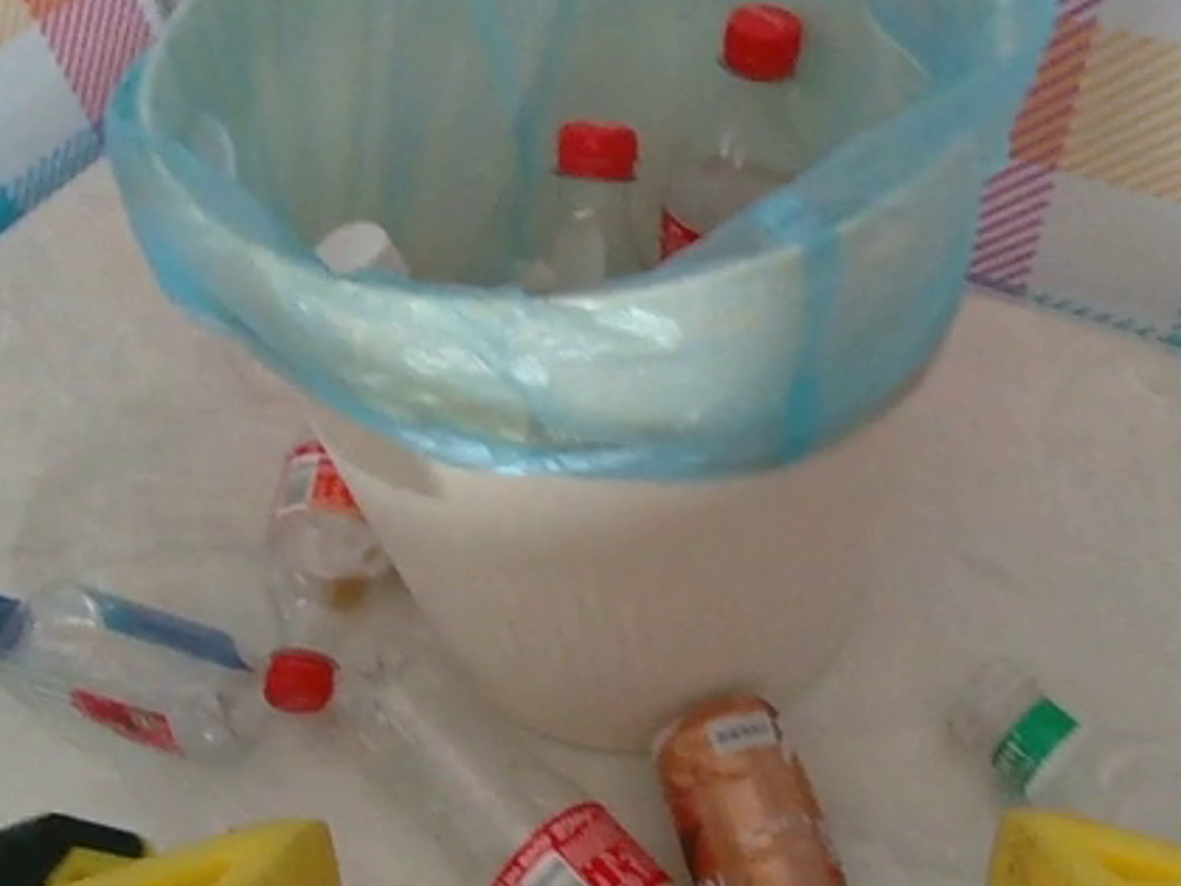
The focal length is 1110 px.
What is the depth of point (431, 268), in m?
0.48
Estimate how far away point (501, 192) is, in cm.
48.2
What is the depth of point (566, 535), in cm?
33.4
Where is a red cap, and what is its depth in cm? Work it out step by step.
Pixel: (763, 37)
Opposite edges: (755, 80), (770, 6)
Apparent span = sqrt((770 - 755)**2 + (80 - 6)**2) = 76 px
Physical span ~ 2.8 cm
Depth = focal length * physical span / apparent span = 1110 * 2.8 / 76 = 40.9 cm
